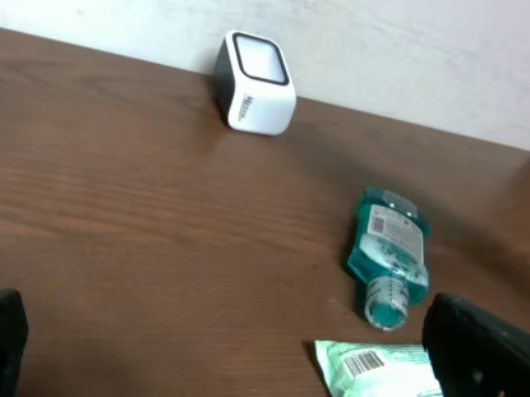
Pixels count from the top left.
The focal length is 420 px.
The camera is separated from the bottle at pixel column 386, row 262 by 35 centimetres.
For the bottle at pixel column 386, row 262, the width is 7 centimetres.
